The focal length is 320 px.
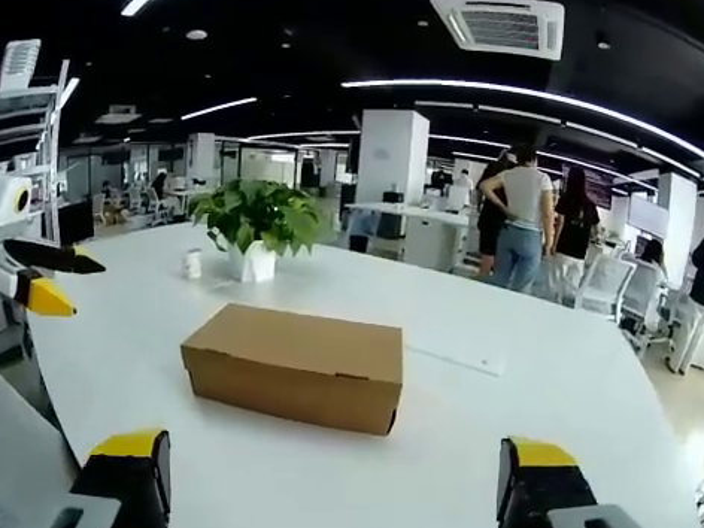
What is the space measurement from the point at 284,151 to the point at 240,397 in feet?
20.761

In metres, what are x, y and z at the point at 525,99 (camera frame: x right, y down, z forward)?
(2.833, -2.722, 4.054)

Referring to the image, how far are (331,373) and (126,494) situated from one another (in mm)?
319

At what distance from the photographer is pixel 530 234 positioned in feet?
7.044

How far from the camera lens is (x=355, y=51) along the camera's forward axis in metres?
3.378

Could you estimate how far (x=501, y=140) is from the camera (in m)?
5.871

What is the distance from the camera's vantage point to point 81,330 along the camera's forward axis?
500mm

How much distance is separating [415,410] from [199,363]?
0.322 m

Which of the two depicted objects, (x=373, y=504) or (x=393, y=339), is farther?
(x=393, y=339)

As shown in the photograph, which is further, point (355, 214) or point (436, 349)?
point (355, 214)

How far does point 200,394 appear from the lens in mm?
399

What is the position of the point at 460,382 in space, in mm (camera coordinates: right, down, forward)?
(194, 206, 507)

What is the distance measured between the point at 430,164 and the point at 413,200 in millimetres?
1210

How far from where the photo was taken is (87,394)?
334mm

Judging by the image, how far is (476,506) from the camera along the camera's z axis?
0.851ft

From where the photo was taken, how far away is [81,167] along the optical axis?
4.552m

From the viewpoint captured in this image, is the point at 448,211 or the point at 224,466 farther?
the point at 448,211

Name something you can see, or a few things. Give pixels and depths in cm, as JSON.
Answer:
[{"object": "shoe box", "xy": [294, 366], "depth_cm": 36.4}, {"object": "flat white strip", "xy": [449, 351], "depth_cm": 61.3}, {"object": "table", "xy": [561, 398], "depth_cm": 45.2}]
